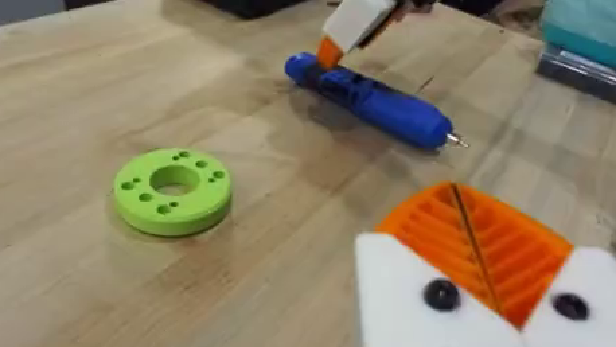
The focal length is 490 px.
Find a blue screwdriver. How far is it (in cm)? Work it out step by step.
Position in the image: (396, 112)
Endpoints: (290, 57), (466, 147)
Size in the image = sqrt((466 - 290)^2 + (147 - 57)^2) = 198 px
True size: about 22.4 cm
Depth = focal length * true size / size in the image = 490 * 22.4 / 198 = 55.4 cm
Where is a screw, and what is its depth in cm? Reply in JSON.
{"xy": [440, 291], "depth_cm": 11.2}
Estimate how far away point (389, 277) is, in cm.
11.8
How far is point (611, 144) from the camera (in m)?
0.610
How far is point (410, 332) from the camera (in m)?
0.102
